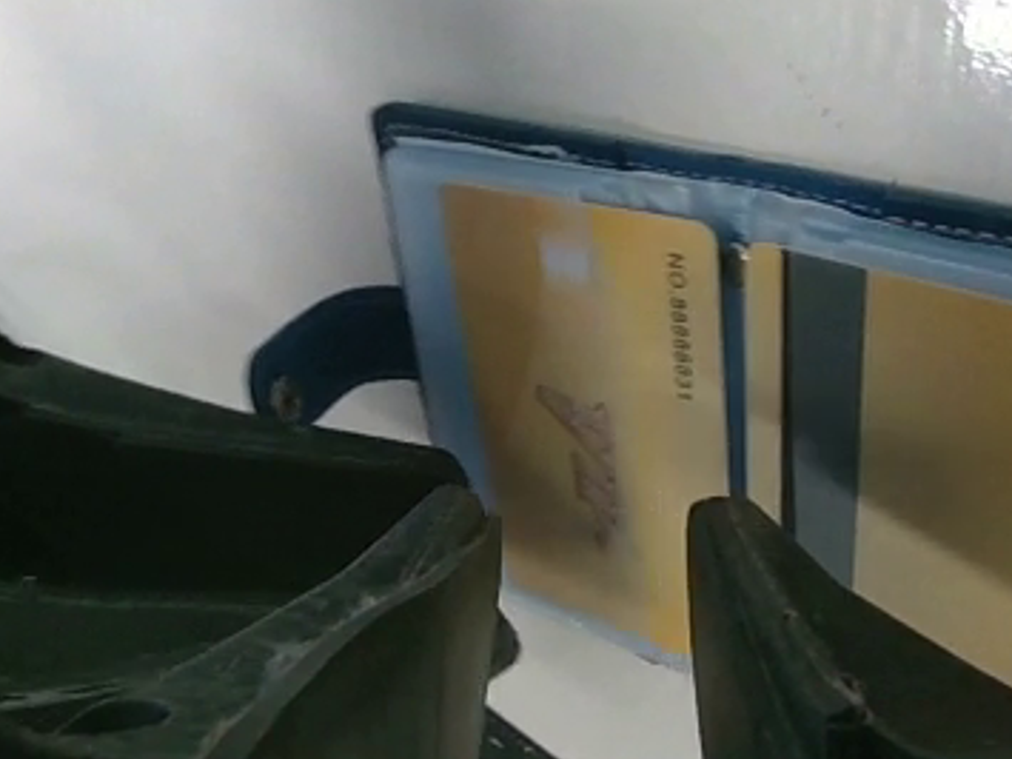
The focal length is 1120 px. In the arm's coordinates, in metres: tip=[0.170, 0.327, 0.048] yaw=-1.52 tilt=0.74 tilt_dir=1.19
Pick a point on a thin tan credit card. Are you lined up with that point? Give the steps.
Thin tan credit card: pixel (588, 301)
Spot straight below the gripper: (723, 409)
Error right in the image ≈ -0.027 m
Error up in the image ≈ 0.009 m
Image right, in the arm's axes = (cos(yaw), sin(yaw)) = (cos(-1.52), sin(-1.52)) = (0.051, -0.999)
Image up, in the arm's axes = (-sin(yaw), cos(yaw)) = (0.999, 0.051)
Move = error right * image right + error up * image up = -0.027 * (0.051, -0.999) + 0.009 * (0.999, 0.051) = (0.008, 0.027) m
Target = tip + move = (0.170, 0.327) + (0.008, 0.027) = (0.178, 0.354) m
Length of the move = sqrt(0.008^2 + 0.027^2) = 0.028 m
Lined up (within 0.02 m)? 0.028 >= 0.02, so no
